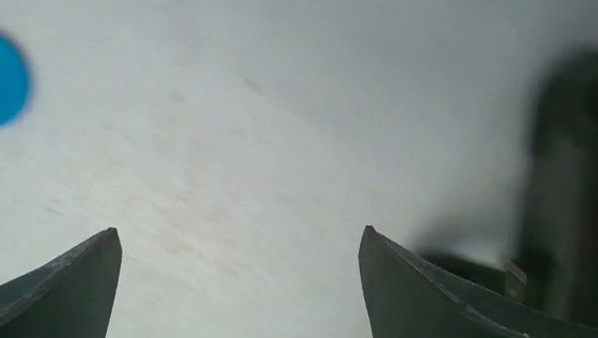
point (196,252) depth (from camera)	9.9 in
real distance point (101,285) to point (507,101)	8.0 in
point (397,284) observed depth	4.6 in
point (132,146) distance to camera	9.3 in
